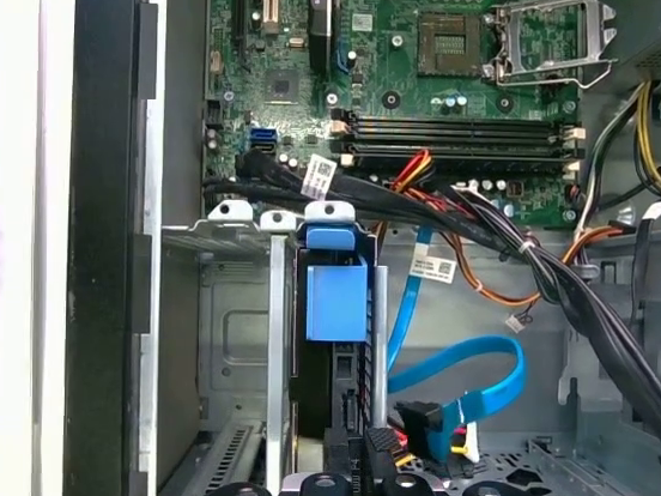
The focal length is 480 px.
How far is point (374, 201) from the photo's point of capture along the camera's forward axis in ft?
0.779

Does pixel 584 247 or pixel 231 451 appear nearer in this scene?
pixel 231 451

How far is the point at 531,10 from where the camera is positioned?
1.045ft

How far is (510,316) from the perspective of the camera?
322 millimetres

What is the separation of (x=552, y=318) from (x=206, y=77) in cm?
28.1

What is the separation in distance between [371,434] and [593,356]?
17.9 cm

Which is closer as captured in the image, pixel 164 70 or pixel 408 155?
pixel 164 70

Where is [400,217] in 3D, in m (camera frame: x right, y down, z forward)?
(0.036, -0.016, 0.247)

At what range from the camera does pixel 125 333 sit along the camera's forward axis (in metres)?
0.147

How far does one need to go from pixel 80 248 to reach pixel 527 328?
0.282 m

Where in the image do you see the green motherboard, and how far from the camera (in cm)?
[424, 47], 31.7 cm

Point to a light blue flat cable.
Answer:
[502,395]

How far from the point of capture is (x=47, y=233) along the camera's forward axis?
12.61 inches

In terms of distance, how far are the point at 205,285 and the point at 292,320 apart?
16.1cm

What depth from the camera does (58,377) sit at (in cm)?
31.5

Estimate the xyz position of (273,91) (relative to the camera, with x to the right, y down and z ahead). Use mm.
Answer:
(-37, -101, 312)

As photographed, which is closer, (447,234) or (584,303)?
(584,303)

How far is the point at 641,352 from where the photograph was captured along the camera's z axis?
0.213 metres

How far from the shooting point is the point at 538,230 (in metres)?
0.320
